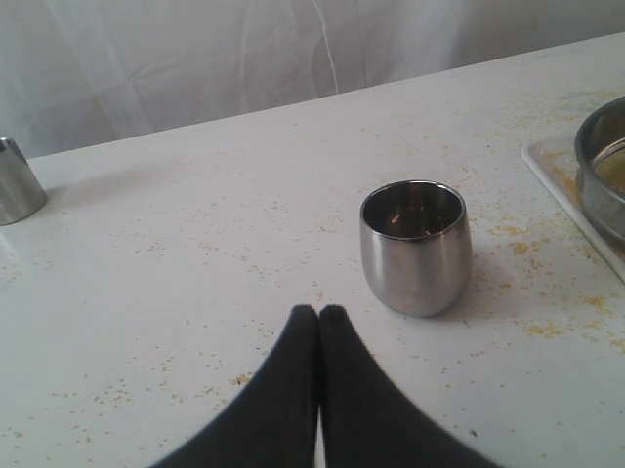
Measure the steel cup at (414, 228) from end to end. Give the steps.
True size ≈ 9.1 cm
Edges: (412, 180), (419, 316)
Size in the image = √((419 - 412)² + (316 - 180)²) = 136 px
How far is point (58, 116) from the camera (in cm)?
77.1
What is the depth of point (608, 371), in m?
0.266
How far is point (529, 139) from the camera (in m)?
0.500
